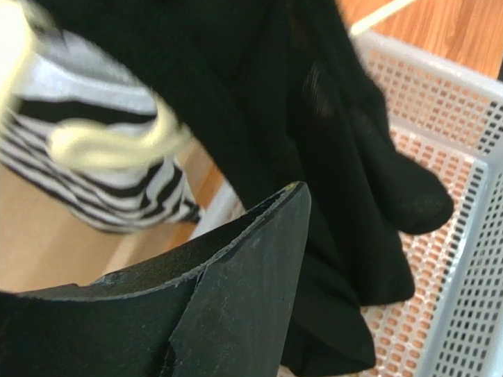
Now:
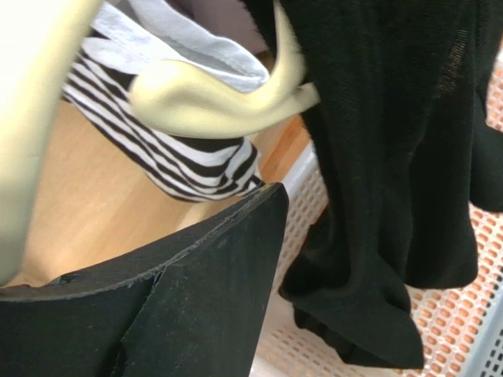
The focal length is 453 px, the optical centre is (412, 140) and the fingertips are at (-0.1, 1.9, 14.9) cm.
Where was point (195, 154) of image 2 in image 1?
[110, 177]
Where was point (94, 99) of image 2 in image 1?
[2, 138]
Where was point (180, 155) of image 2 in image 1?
[95, 181]
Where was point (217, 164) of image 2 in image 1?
[133, 184]
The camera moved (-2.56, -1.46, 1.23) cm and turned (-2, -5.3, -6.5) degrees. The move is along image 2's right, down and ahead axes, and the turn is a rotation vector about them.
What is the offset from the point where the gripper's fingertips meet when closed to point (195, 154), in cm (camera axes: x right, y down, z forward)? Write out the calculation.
In image 1: (110, 177)
Lens distortion: too large to triangulate
Estimated depth ~ 24.6 cm
Right of the camera = (x - centre x) * depth / focal length = (195 - 412) * 24.6 / 453 = -11.8 cm
Down from the camera = (y - centre y) * depth / focal length = (154 - 140) * 24.6 / 453 = 0.8 cm
Offset = (right, down, depth) - fingertips = (-11.8, 0.8, 24.6) - (-0.1, 1.9, 14.9) = (-11.7, -1.1, 9.7) cm
Between the fingers? no
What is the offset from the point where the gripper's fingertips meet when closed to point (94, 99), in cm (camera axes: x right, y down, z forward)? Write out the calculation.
In image 1: (2, 138)
Lens distortion: too large to triangulate
Estimated depth ~ 30.0 cm
Right of the camera ~ -21.4 cm
Down from the camera ~ -2.8 cm
Offset = (right, down, depth) - fingertips = (-21.4, -2.8, 30.0) - (-0.1, 1.9, 14.9) = (-21.3, -4.7, 15.1) cm
Between the fingers? no
